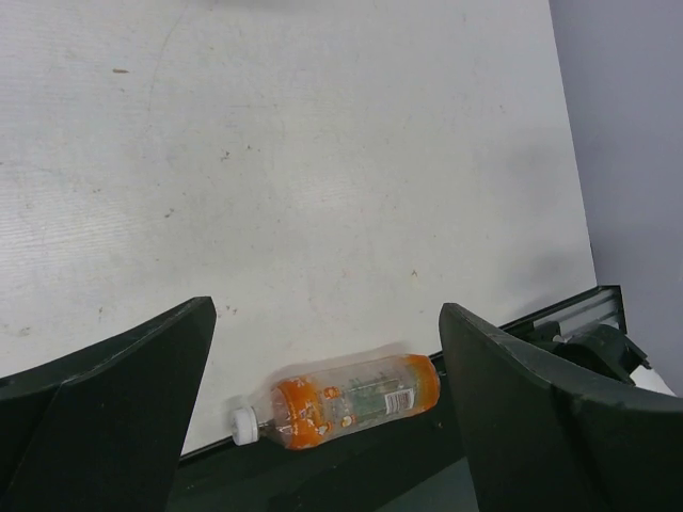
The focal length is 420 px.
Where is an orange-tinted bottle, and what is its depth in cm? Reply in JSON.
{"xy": [312, 410], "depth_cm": 37.9}
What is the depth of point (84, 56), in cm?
35.1
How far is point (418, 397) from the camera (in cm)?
43.7
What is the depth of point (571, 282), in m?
0.706
